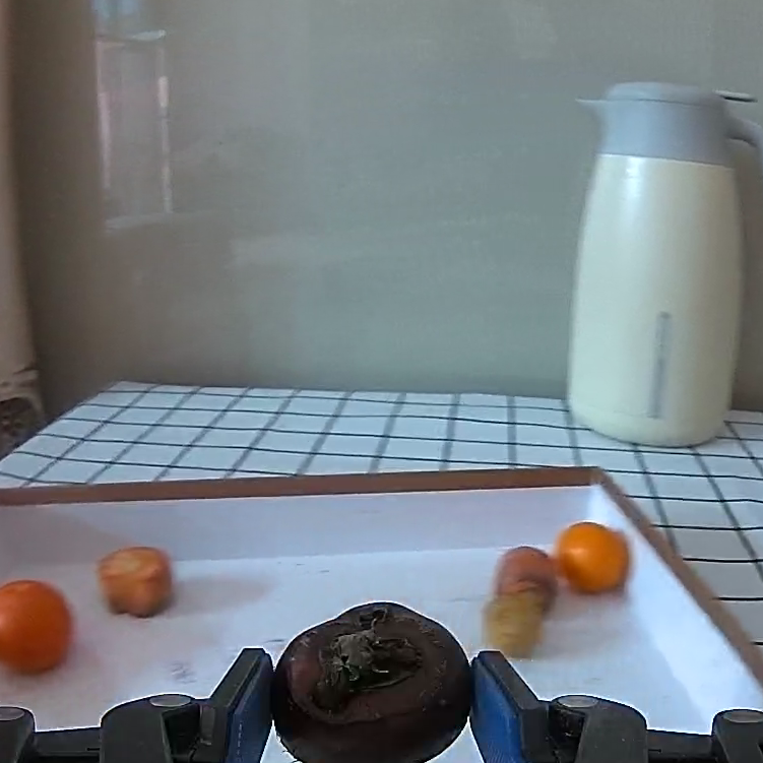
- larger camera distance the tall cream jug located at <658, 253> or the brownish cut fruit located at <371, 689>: the tall cream jug
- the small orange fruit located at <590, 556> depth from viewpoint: 14 inches
